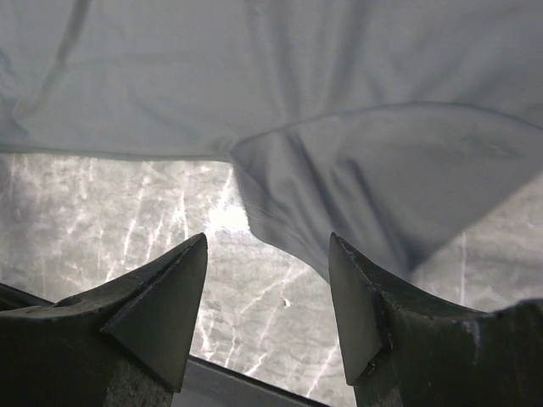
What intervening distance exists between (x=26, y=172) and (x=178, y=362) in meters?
0.381

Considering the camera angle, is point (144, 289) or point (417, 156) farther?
point (417, 156)

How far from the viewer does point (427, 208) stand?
0.197 metres

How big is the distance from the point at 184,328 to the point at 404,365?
3.06 inches

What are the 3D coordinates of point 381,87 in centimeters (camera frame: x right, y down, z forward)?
(6.2, -6.9, 19.9)

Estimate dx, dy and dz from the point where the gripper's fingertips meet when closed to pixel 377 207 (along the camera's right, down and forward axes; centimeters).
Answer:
(6.7, -1.5, 6.0)

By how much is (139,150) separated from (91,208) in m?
0.094

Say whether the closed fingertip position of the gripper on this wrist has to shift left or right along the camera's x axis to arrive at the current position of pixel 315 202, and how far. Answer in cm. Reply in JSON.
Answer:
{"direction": "right", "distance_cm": 3.0}

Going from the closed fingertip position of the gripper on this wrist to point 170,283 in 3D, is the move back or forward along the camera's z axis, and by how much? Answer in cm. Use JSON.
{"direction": "back", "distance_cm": 5.0}

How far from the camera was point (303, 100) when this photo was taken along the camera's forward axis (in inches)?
8.71

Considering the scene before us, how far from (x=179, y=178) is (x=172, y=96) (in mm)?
67

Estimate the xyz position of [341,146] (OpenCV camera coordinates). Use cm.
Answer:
(4.0, -3.6, 21.4)

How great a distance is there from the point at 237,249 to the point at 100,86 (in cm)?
20.0

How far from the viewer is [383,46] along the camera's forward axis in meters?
0.195

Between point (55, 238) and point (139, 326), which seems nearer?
point (139, 326)

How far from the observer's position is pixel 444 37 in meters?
0.181

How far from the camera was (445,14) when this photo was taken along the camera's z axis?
0.588 feet

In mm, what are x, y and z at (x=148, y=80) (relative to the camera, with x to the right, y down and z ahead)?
(-109, -103, 278)

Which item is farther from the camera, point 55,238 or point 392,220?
point 55,238

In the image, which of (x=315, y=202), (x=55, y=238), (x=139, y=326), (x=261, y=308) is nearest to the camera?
(x=139, y=326)

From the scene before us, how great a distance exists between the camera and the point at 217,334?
11.11 inches

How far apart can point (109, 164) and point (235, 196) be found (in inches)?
5.67

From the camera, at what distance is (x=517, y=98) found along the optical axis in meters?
0.170

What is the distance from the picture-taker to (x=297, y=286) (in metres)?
0.242

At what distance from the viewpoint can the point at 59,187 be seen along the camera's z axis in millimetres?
353

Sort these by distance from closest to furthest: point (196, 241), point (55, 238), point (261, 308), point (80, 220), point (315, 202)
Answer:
point (196, 241), point (315, 202), point (261, 308), point (80, 220), point (55, 238)

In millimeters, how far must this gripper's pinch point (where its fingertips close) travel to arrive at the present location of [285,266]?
100
